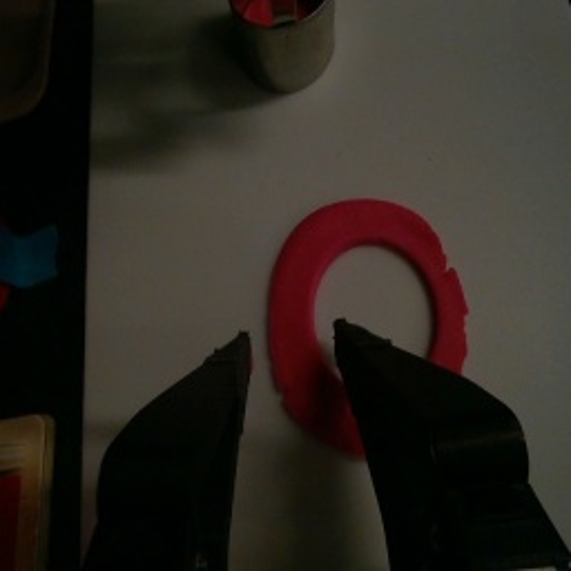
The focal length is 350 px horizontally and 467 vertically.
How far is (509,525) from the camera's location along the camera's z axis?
0.218 ft

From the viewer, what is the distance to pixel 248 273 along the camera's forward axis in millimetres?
164

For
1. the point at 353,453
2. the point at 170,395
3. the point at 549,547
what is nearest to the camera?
the point at 549,547

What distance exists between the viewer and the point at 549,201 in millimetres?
159

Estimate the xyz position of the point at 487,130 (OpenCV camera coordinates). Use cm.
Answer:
(10.0, -5.8, 17.0)

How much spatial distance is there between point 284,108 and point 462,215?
3.83 inches

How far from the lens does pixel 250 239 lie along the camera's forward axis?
0.168 meters

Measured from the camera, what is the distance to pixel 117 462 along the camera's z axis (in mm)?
71

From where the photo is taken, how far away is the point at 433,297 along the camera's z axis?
0.508ft

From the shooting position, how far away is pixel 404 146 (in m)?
0.172

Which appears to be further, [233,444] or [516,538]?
[233,444]

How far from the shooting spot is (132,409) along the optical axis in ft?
0.506

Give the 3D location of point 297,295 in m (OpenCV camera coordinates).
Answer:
(0.006, 0.003, 0.159)

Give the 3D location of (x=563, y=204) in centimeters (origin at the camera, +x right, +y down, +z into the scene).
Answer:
(12.8, -2.8, 15.8)

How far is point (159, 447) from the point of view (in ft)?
0.240

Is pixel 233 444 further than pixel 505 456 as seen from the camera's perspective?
Yes

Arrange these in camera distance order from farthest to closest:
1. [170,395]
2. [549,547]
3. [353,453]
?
[353,453] > [170,395] > [549,547]

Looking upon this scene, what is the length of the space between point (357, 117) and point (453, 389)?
0.412ft

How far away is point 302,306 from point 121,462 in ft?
0.322

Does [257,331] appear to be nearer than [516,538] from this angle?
No

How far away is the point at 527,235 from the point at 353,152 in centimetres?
8.4

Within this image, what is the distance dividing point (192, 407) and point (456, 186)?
0.469 ft

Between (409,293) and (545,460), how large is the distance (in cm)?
7.1
